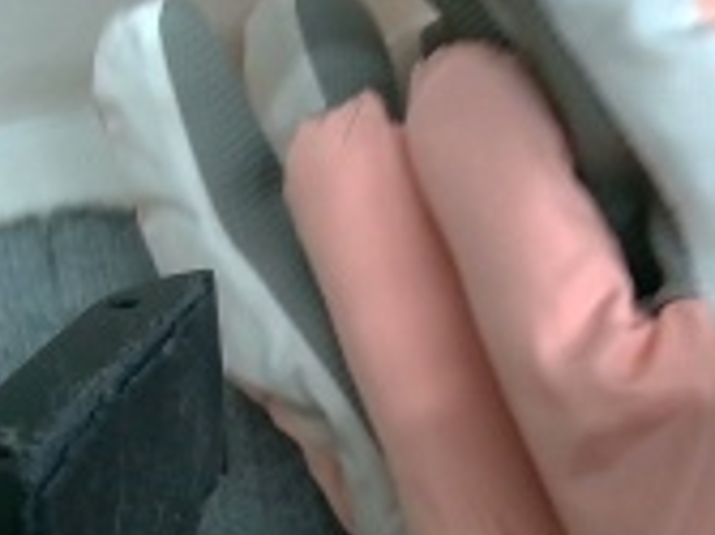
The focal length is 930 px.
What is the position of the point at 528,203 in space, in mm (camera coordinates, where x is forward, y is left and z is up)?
(109, -21, 8)

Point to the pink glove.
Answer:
[563,395]

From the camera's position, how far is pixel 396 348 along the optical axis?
0.137 m

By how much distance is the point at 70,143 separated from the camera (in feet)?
0.737

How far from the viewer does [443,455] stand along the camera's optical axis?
12.6 centimetres

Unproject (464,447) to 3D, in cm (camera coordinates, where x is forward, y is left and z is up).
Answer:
(12.6, -1.5, -2.4)

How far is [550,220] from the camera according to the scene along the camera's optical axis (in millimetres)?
107

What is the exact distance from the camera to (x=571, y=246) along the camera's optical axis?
110 mm

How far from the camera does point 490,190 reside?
11.3 centimetres

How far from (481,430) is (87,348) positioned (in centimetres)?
6.1

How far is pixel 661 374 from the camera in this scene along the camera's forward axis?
112 millimetres

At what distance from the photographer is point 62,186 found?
0.222 meters
